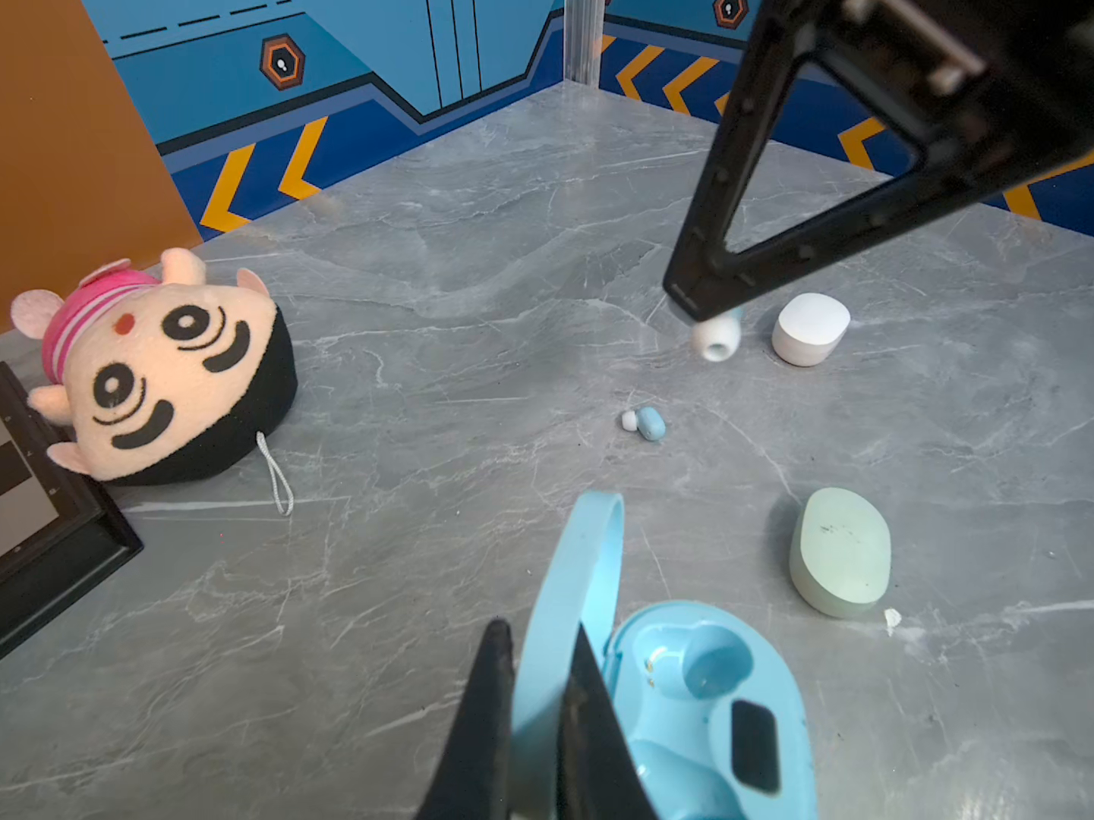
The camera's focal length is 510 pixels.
**Question:** Is the plush toy narrow enough for fingers limited to a 3 inches opening?
Options: No | Yes
**Answer:** No

**Question:** Measured from the plush toy, is the lid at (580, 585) up or down in the camera frame?
Options: down | up
**Answer:** down

**Question:** one word, left or right: which side of the plush toy is the lid on in the picture?
Options: right | left
**Answer:** right

**Question:** Would getting the plush toy to the lid involve moving it closer to the camera or farther from the camera?
Options: closer | farther
**Answer:** closer

